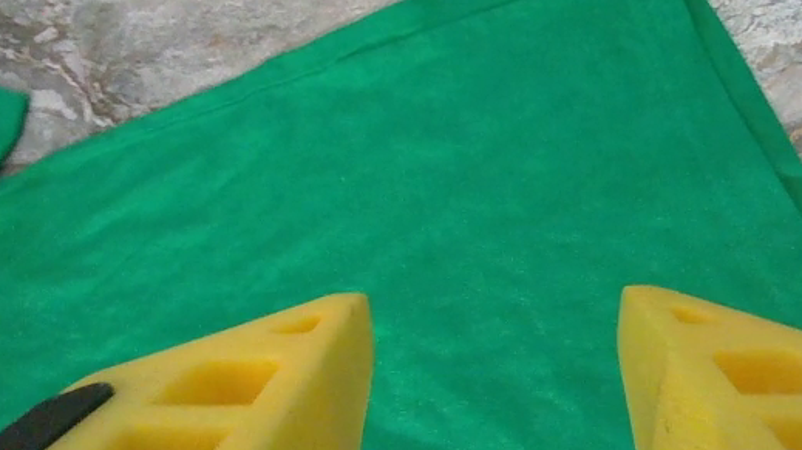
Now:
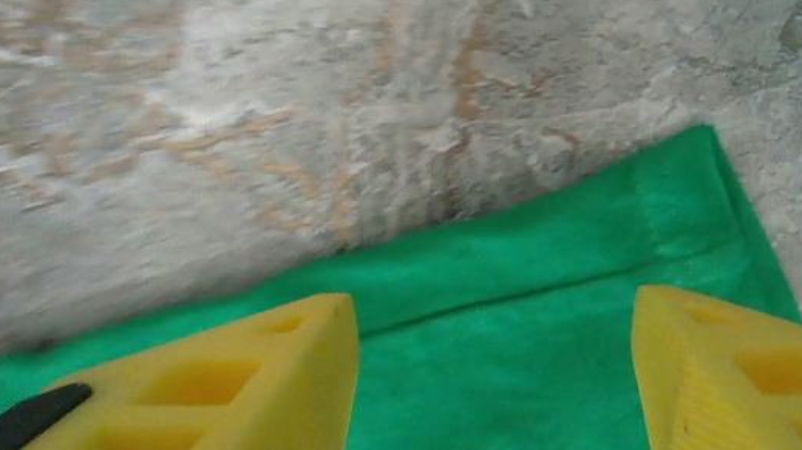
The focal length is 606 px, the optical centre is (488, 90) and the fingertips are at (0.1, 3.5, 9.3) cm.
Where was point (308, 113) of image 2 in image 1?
out of view
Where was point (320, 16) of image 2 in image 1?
out of view
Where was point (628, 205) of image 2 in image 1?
out of view
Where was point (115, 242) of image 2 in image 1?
out of view
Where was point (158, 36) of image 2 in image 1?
out of view
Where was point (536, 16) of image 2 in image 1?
out of view
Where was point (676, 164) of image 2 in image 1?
out of view
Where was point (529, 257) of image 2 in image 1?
out of view
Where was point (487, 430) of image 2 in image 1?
[521, 73]
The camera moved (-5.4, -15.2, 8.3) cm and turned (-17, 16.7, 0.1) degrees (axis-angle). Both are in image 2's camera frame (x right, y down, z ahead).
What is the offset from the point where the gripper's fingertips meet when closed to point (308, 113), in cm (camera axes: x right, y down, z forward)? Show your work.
Same point in image 1: out of view, so can't triangulate
Depth by eye ≈ 13.3 cm
Right of the camera = (x − centre x) × depth / focal length = (308 − 488) × 13.3 / 606 = -4.0 cm
Down from the camera = (y − centre y) × depth / focal length = (113 − 90) × 13.3 / 606 = 0.5 cm
From the fingertips = (right, down, depth) − fingertips = (-4.0, 0.5, 13.3) − (0.1, 3.5, 9.3) = (-4.1, -3.0, 4.0) cm
If I closed now, would that point be between the fingertips? no
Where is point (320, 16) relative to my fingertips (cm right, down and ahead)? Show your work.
Same point in image 1: out of view, so can't triangulate
Depth by eye ≈ 13.1 cm
Right of the camera = (x − centre x) × depth / focal length = (320 − 488) × 13.1 / 606 = -3.6 cm
Down from the camera = (y − centre y) × depth / focal length = (16 − 90) × 13.1 / 606 = -1.6 cm
From the fingertips = (right, down, depth) − fingertips = (-3.6, -1.6, 13.1) − (0.1, 3.5, 9.3) = (-3.7, -5.1, 3.8) cm
If I closed now, would that point be between the fingertips? no
